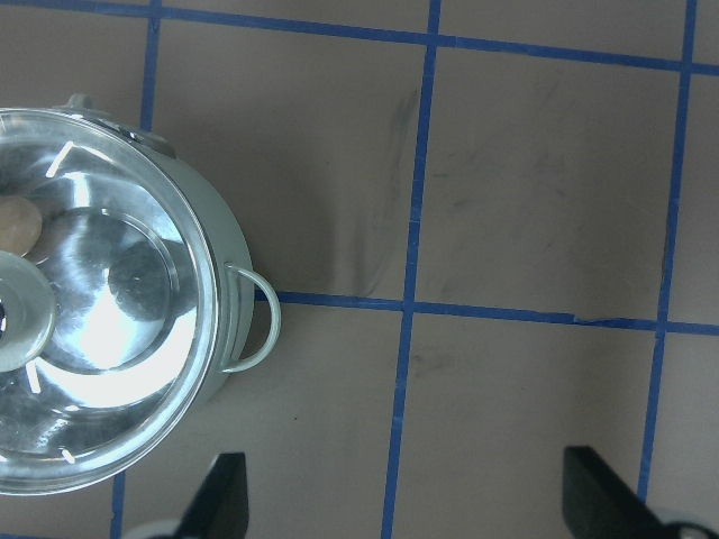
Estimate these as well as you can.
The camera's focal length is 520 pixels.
Q: Exercise: find the lateral displacement from the fingertips to the lid.
A: left 21.4 centimeters
Q: Project the fingertip-to-lid vector onto the approach axis: how long is it?
A: ~25.4 centimeters
